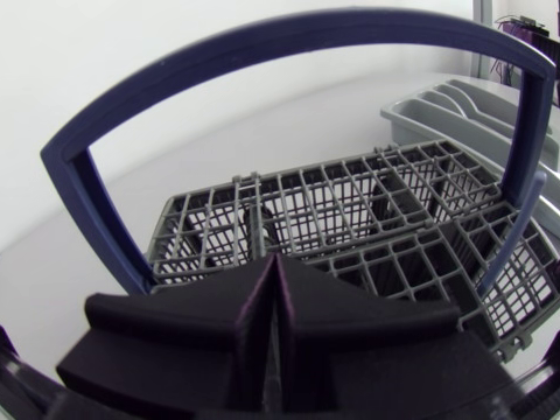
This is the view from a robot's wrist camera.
Operator: Need the closer of the blue handle at (270, 36) and the surface at (132, 191) to the camera.
Robot: The blue handle at (270, 36).
Operator: The surface at (68, 163) vs the surface at (119, 266): is the first one nearer the camera? Write 1 for yes and 0 for no.
Robot: 1
Operator: Of the two, the surface at (202, 123) and the surface at (126, 224), which one is farther back?
Robot: The surface at (202, 123).
Operator: Distance of the surface at (272, 196) from the lens? Roughly is fine.
Robot: 15 cm.
